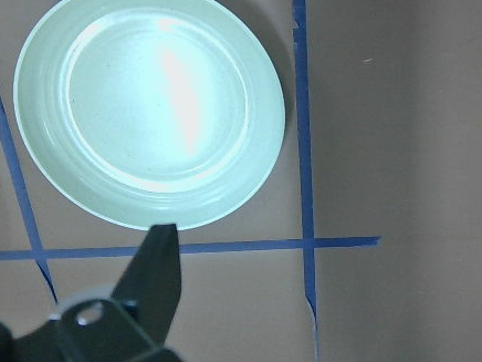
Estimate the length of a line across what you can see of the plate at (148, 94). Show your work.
Actual size ≈ 19.6 cm
Edge pixels: (14, 104), (283, 104)
Size in pixels = 283 − 14 = 269 px
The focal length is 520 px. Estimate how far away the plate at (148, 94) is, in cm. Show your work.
Distance = focal length × actual size / size in pixels = 520 × 19.6 / 269 = 37.9 cm
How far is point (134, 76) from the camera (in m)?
0.388
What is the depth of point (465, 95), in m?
0.400
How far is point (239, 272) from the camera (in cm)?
46.1
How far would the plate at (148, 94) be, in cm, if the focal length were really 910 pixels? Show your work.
Distance = focal length × actual size / size in pixels = 910 × 19.6 / 269 = 66.3 cm
